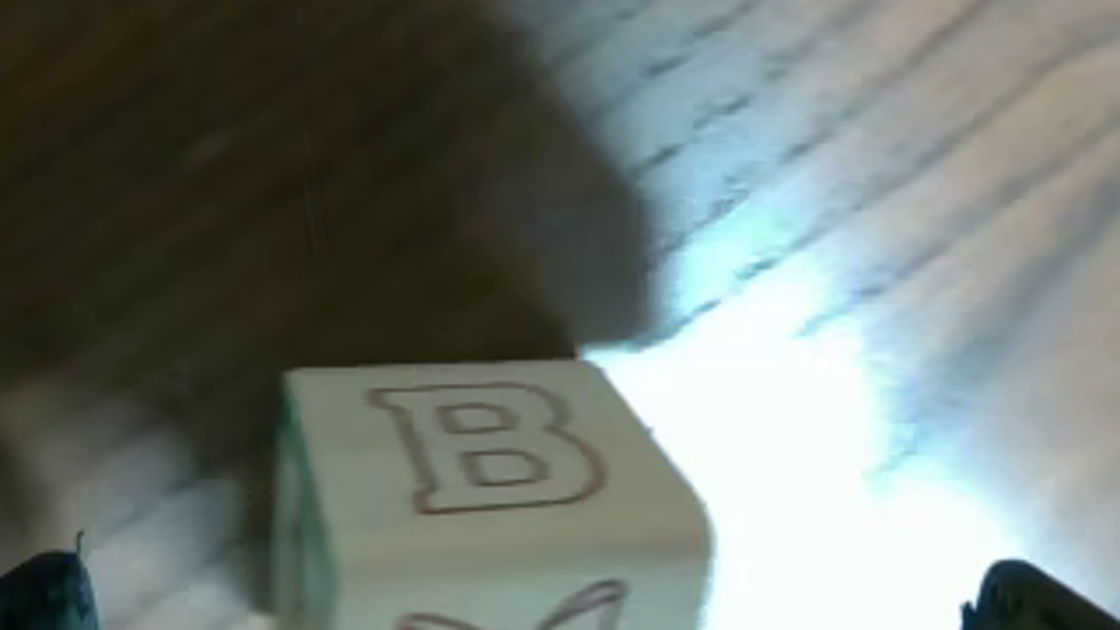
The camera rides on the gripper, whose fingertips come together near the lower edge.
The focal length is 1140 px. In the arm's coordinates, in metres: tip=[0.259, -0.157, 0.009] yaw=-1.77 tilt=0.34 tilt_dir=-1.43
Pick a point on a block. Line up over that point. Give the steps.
Block: pixel (491, 512)
Going straight down, the gripper lands at: (521, 618)
Error right in the picture ≈ -0.004 m
Error up in the picture ≈ 0.015 m
Picture right, in the arm's axes = (cos(yaw), sin(yaw)) = (cos(-1.77), sin(-1.77)) = (-0.198, -0.980)
Picture up, in the arm's axes = (-sin(yaw), cos(yaw)) = (0.980, -0.198)
Move = error right × picture right + error up × picture up = -0.004 × (-0.198, -0.980) + 0.015 × (0.980, -0.198) = (0.015, 0.001) m
Goal = tip + move = (0.259, -0.157) + (0.015, 0.001) = (0.274, -0.156) m
Distance to move = √(0.015² + 0.001²) = 0.015 m
Lined up before the move (within 0.02 m)? 0.015 < 0.02, so yes
